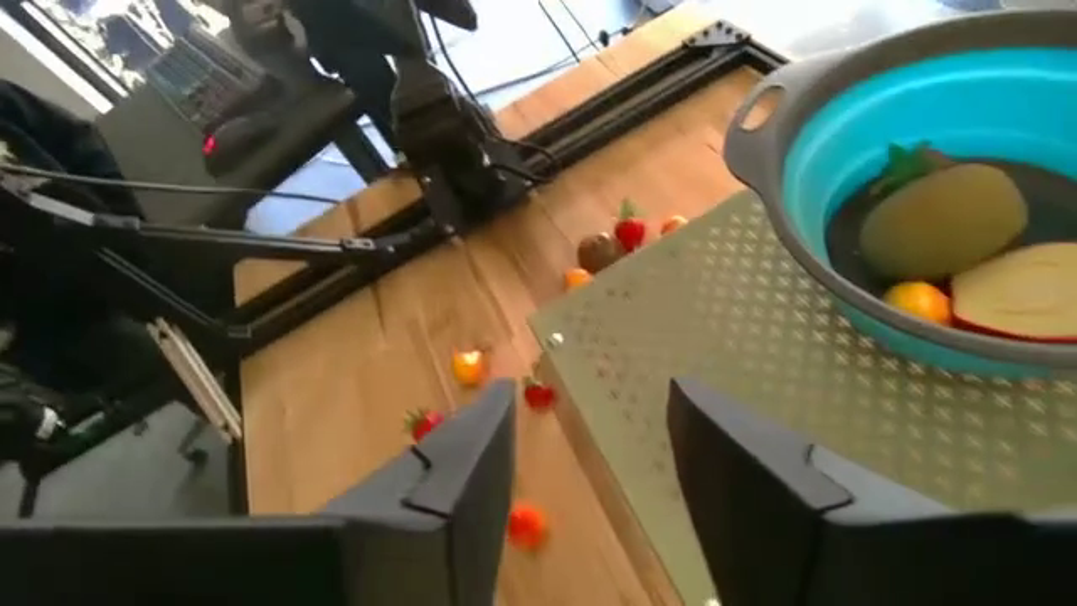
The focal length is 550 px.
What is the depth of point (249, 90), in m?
0.864
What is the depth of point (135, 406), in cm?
66.1
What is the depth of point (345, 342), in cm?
62.3
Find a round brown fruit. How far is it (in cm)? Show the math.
Location: (599, 251)
Edge pixels: (578, 263), (616, 239)
Apparent span = sqrt((616 - 578)^2 + (263 - 239)^2) = 45 px
Physical span ≈ 4.6 cm
Depth = focal length * physical span / apparent span = 550 * 4.6 / 45 = 56.2 cm
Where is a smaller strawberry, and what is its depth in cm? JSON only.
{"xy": [541, 396], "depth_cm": 49.2}
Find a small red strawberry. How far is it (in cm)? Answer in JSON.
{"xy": [630, 229], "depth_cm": 55.1}
